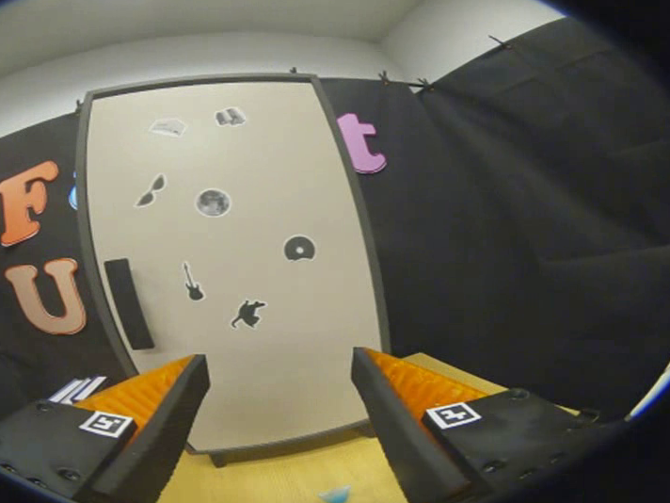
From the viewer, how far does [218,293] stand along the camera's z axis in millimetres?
377

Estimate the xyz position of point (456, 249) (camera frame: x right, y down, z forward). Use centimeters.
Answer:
(51.2, -1.1, 122.0)

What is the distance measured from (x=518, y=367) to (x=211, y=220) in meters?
1.267

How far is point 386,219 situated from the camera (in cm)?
114.5

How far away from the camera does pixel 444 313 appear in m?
1.196

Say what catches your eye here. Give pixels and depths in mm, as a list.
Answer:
- cabinet [231, 259]: 383 mm

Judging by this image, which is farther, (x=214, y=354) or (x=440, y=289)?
(x=440, y=289)

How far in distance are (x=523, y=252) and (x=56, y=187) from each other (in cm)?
160.2

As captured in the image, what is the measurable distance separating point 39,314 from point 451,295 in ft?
4.828

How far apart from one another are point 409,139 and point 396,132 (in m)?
0.066

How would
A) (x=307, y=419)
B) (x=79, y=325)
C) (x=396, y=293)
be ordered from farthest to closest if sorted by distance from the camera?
(x=396, y=293) → (x=79, y=325) → (x=307, y=419)

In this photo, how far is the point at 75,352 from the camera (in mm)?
613

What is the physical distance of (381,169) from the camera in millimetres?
1167

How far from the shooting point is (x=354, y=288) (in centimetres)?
45.5

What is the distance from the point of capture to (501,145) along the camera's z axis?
3.395 feet

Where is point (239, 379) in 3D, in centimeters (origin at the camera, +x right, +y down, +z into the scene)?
(-13.0, 21.2, 39.3)

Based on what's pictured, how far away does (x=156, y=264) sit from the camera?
1.129 ft

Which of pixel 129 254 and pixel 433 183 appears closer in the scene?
pixel 129 254
